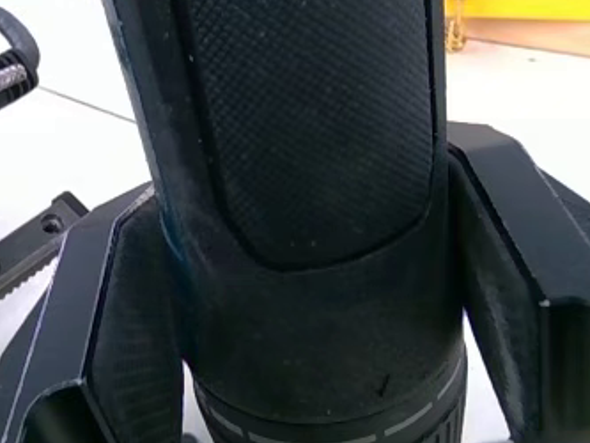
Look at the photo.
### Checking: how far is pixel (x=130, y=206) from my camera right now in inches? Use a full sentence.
From the viewpoint of this photo, pixel (x=130, y=206) is 3.3 inches away.

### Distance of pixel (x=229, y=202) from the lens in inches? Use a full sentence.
In camera coordinates, pixel (x=229, y=202) has a depth of 2.8 inches.

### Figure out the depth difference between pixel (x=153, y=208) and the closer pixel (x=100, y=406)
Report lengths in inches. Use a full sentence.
Measured from the camera, pixel (x=153, y=208) sits behind pixel (x=100, y=406) by 0.8 inches.

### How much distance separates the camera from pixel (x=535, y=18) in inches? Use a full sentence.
Relative to the camera, pixel (x=535, y=18) sits at a depth of 15.3 inches.

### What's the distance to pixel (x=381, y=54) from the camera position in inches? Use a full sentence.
The camera is separated from pixel (x=381, y=54) by 2.6 inches.

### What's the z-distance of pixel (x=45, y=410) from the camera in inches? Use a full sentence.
Seen from the camera, pixel (x=45, y=410) lies at a depth of 2.4 inches.

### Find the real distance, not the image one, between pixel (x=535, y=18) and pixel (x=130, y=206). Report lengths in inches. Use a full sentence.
Measured point to point, pixel (x=535, y=18) and pixel (x=130, y=206) are 14.1 inches apart.

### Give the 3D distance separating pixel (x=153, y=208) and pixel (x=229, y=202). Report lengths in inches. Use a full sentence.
The direct distance between pixel (x=153, y=208) and pixel (x=229, y=202) works out to 0.7 inches.

